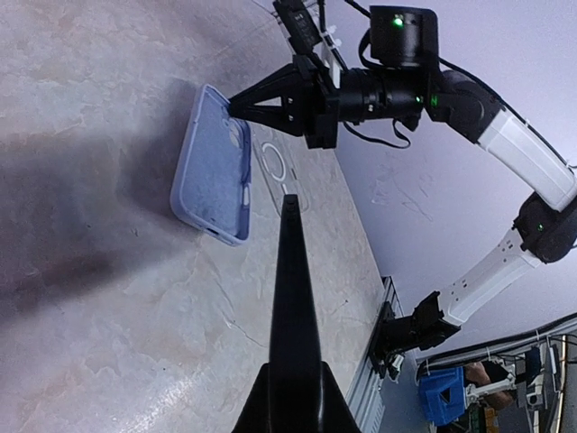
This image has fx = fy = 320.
closer: the point at (145, 262) or the point at (122, 371) ... The point at (122, 371)
the point at (147, 274)–the point at (145, 262) distance ... 0.8 cm
depth to the point at (374, 192) ... 75.6 cm
closer to camera (the point at (453, 157) vs the point at (18, 271)) ... The point at (18, 271)
